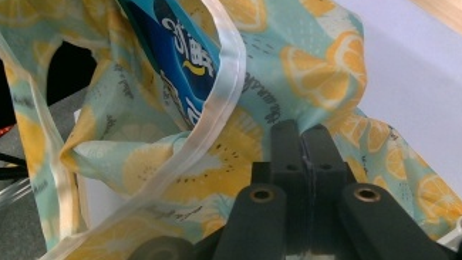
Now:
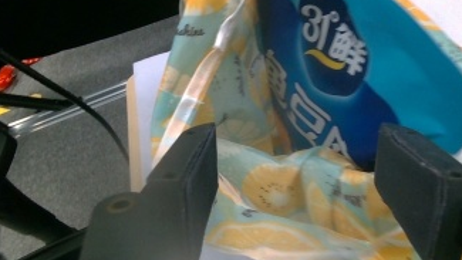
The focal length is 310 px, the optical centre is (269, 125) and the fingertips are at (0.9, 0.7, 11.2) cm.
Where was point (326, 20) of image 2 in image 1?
[179, 30]
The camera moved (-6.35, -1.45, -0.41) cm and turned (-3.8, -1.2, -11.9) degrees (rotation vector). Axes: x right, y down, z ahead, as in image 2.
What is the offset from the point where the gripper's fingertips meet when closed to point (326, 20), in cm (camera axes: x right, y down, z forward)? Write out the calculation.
Same point in image 1: (179, 30)
Lens distortion: small
Without the rotation = (179, 30) rotated by (3.8, 1.2, 11.9) degrees = (208, -9)
Disparity in x = 208 − 326 = -118 px
Pixels from centre = 208 − 269 = -61 px
Depth = (focal length × move right − pixels from centre × move ahead) ÷ disparity = (310 × (-6.35) − (-61) × (-0.41)) ÷ (-118) = (-1968.5 − 25.01) ÷ (-118) = -1993.51 ÷ (-118) = 16.9 cm
Right of the camera = (x − centre x) × depth ÷ focal length = (326 − 269) × 16.9 ÷ 310 = 3.1 cm
Down from the camera = (y − centre y) × depth ÷ focal length = (20 − 125) × 16.9 ÷ 310 = -5.7 cm
From the fingertips = (right, down, depth) − fingertips = (3.1, -5.7, 16.9) − (0.9, 0.7, 11.2) = (2.2, -6.4, 5.7) cm
Between the fingers? no
